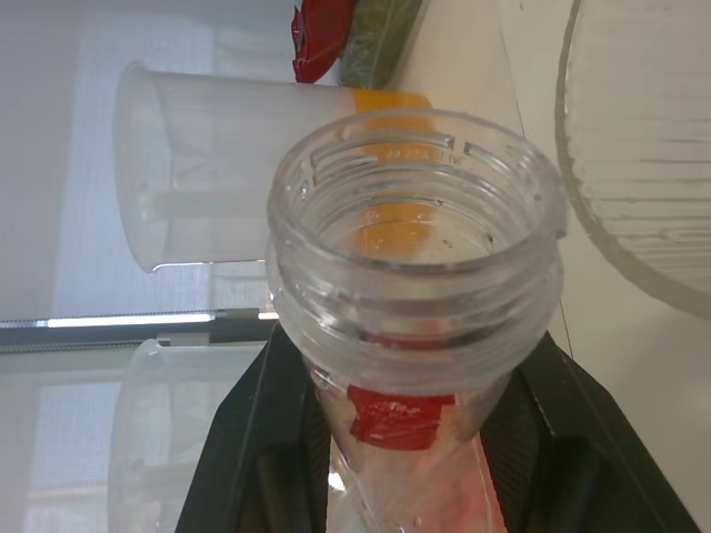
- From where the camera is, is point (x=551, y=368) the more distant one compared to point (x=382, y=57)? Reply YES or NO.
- NO
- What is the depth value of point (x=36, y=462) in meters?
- Approximately 0.696m
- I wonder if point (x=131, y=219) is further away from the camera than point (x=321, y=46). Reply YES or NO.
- NO
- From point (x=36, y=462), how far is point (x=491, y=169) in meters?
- Approximately 0.882m
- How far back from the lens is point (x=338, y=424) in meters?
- Approximately 0.066m
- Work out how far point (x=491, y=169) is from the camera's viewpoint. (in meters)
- Approximately 0.070m
